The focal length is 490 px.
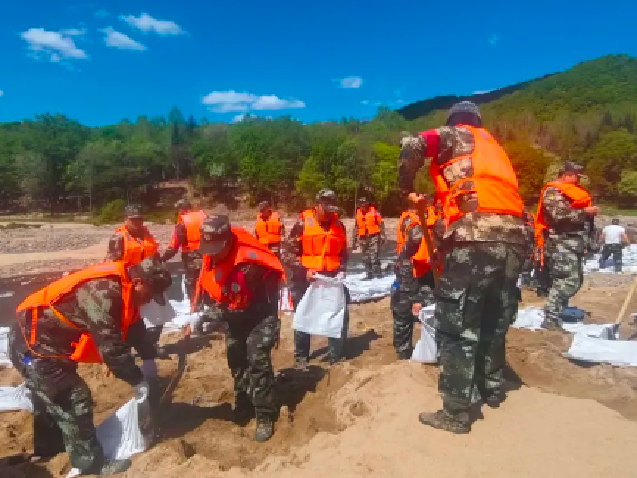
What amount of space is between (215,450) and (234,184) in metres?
39.2

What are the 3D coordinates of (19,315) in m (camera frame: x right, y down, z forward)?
(-1.98, 0.51, 3.16)

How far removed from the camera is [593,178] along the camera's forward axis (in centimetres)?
3683

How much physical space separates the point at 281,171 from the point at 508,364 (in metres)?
35.1

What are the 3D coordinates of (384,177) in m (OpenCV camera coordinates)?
(4.47, -4.23, 33.43)

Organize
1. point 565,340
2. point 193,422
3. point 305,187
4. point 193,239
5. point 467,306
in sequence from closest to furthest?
point 467,306
point 193,422
point 565,340
point 193,239
point 305,187

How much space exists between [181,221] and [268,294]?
9.39 feet

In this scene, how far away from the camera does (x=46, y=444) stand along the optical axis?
3.45m

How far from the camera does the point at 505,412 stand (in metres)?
2.97

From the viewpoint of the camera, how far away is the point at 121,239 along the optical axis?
586 centimetres

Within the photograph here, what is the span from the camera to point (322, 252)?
511 centimetres

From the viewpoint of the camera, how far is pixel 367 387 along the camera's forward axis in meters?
3.69

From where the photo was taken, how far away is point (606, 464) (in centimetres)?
246

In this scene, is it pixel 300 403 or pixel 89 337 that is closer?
pixel 89 337

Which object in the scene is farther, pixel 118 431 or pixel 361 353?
pixel 361 353

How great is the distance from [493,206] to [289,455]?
6.48 feet

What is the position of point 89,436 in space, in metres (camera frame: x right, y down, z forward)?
(-1.50, 1.29, 3.14)

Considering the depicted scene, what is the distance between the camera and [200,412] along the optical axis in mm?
4014

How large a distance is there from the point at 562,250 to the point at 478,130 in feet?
10.9

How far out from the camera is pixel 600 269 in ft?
35.7

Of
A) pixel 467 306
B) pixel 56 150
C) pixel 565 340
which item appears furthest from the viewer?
pixel 56 150

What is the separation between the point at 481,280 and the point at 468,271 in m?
0.09

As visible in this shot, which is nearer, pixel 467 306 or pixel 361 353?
pixel 467 306
